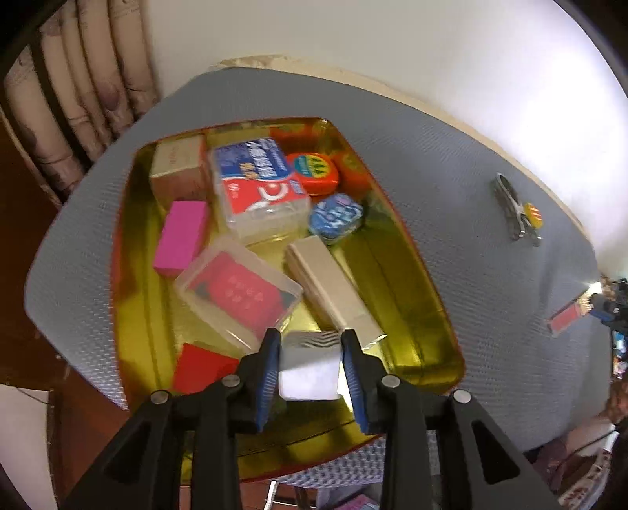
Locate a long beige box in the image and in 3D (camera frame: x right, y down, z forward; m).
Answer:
[334,290], at (0.016, 0.014, 0.158)

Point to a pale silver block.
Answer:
(308, 373)

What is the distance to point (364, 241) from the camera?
19.8 centimetres

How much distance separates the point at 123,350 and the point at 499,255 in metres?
0.36

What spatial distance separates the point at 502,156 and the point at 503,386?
487mm

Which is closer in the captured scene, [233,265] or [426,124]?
[233,265]

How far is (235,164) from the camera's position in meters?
0.17

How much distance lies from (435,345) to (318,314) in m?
0.08

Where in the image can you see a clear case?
[240, 290]

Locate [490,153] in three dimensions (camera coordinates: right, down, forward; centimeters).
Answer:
(36.8, -23.7, 35.3)

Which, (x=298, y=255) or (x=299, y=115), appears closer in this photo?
(x=298, y=255)

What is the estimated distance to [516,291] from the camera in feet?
0.69

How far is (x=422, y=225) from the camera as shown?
0.22 m

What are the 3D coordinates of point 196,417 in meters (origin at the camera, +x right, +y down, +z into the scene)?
(-0.038, 0.049, 0.063)

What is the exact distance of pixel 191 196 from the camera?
0.18m

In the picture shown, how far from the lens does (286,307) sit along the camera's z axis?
0.501ft

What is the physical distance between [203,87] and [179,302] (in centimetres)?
38.2

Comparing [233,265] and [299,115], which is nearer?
[233,265]

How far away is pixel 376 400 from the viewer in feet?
0.24

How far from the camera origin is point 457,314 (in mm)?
188

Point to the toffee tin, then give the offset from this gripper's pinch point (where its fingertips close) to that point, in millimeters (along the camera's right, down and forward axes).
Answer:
(412, 275), offset (69, -31, 22)
